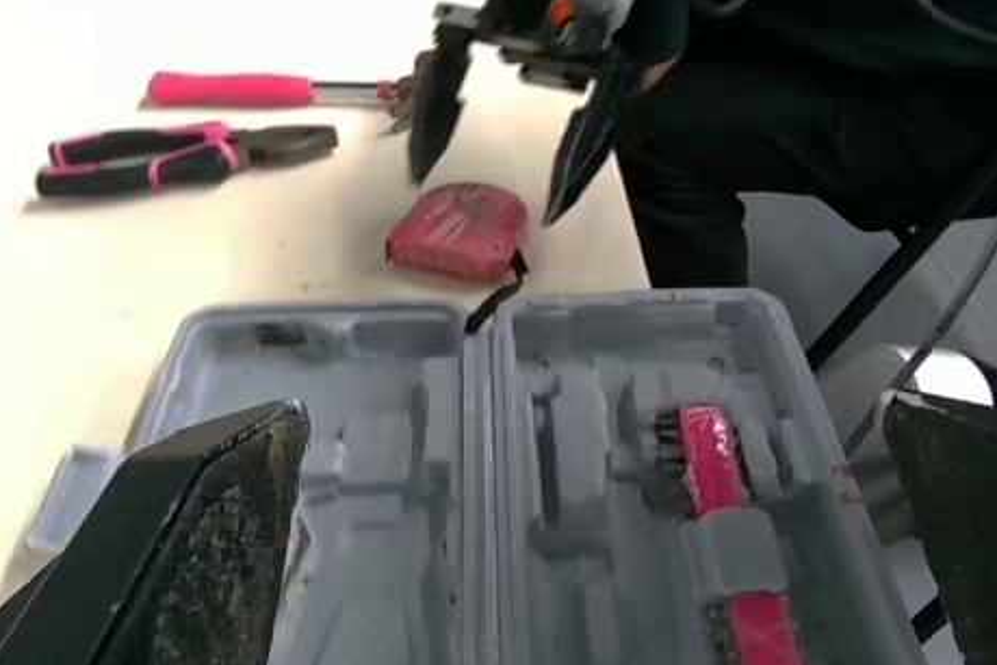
how long the pliers @ (118,161) in real life
[cm]
Answer: 14.7
Checking: how far is the tool case @ (499,577) from my camera right now, in cm?
Answer: 25.6
